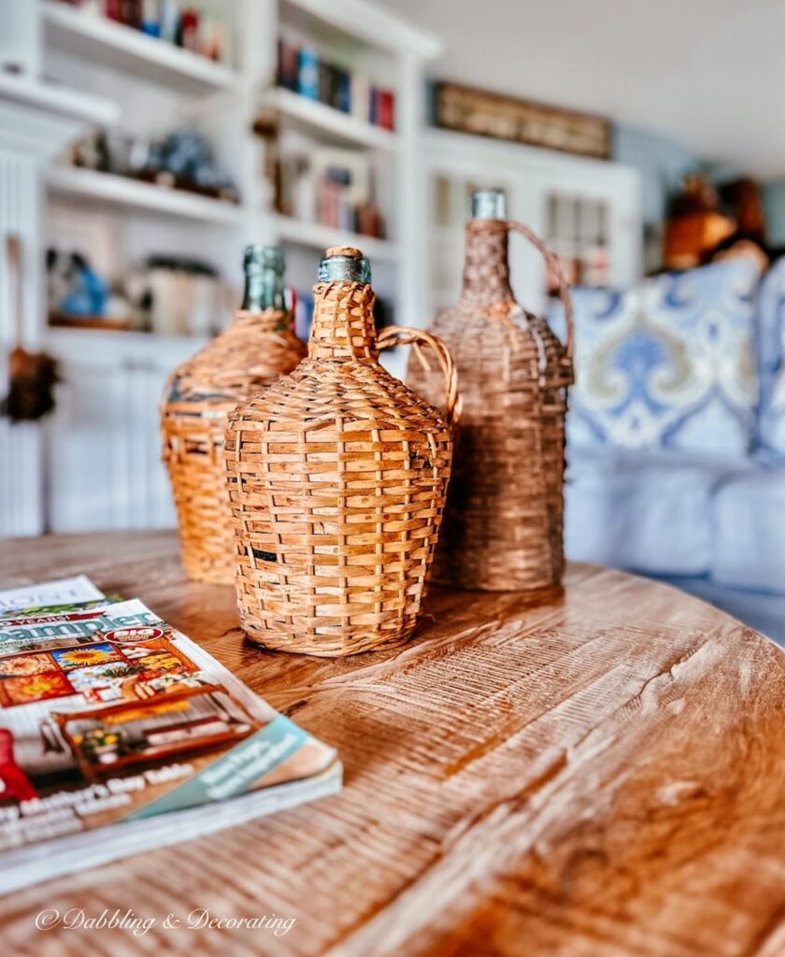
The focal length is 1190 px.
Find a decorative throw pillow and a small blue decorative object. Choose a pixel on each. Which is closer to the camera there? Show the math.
Decorative throw pillow: pixel (666, 363), depth ≈ 298.2 cm
Small blue decorative object: pixel (84, 291), depth ≈ 348.7 cm
Comparison: 298.2 < 348.7
Closer: decorative throw pillow
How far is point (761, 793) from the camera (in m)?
1.518
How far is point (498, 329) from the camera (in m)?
1.906
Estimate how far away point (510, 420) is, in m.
1.892
